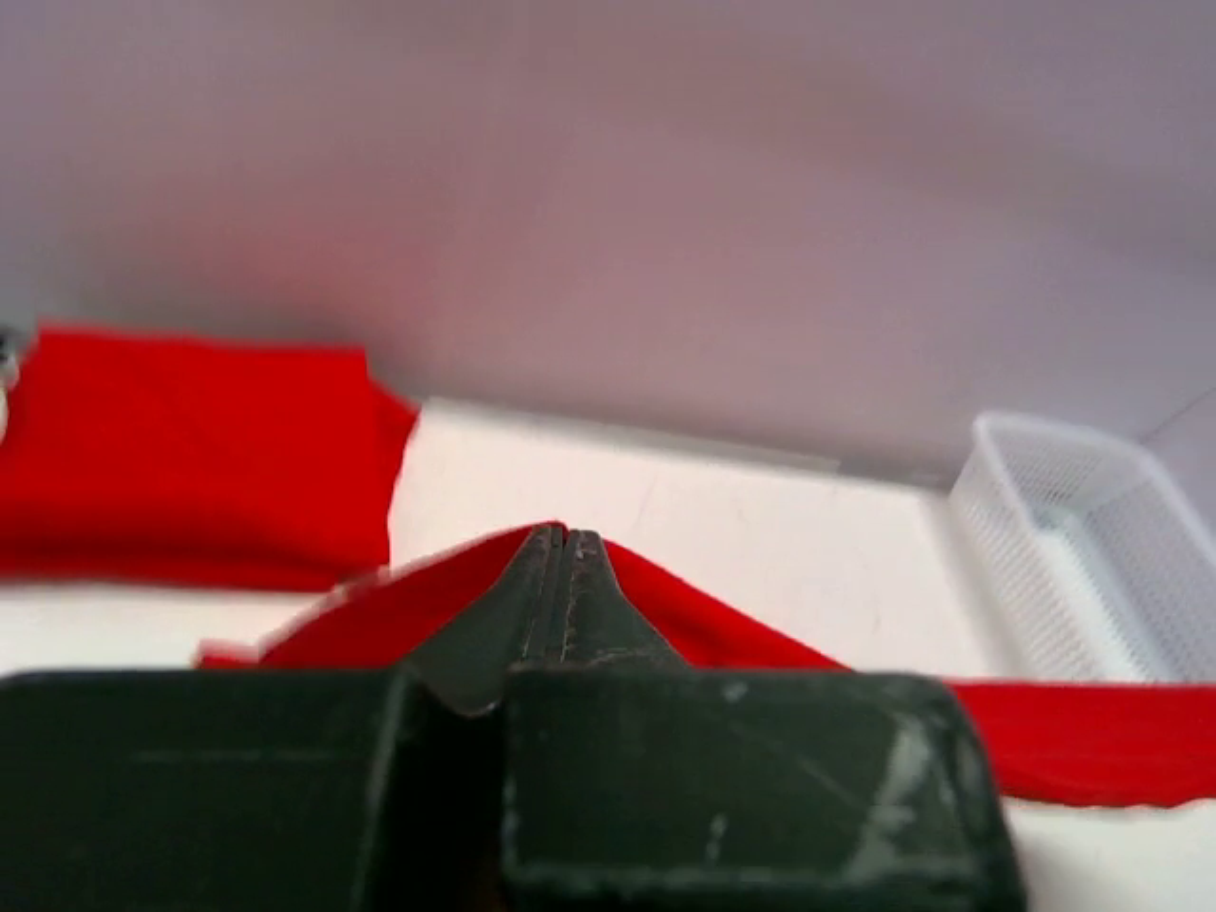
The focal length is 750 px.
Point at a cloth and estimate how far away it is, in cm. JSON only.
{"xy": [166, 460], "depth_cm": 50.9}
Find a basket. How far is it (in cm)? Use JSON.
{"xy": [1095, 551], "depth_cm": 87.9}
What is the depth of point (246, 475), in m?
0.52
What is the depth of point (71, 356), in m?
0.54
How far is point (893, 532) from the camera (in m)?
0.80
